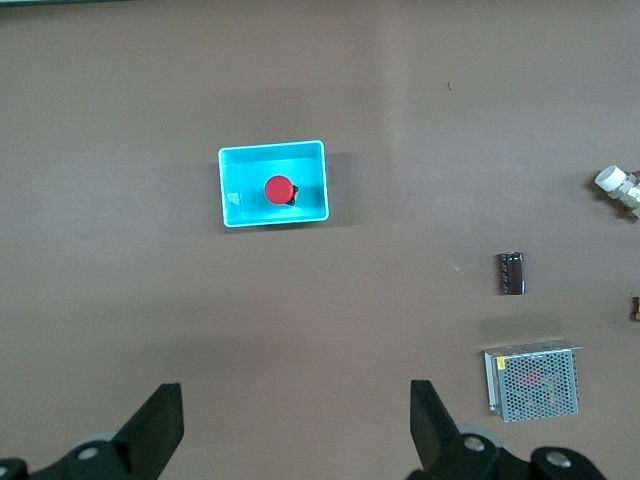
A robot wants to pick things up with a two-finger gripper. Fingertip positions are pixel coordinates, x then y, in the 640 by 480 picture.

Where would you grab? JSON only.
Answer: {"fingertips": [[269, 209], [293, 174]]}

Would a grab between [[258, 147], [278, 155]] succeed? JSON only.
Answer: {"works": false, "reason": "finger_hits_object"}

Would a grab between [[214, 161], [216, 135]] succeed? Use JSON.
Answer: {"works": false, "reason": "slips"}

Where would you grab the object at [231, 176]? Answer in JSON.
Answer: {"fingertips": [[263, 139], [267, 164]]}

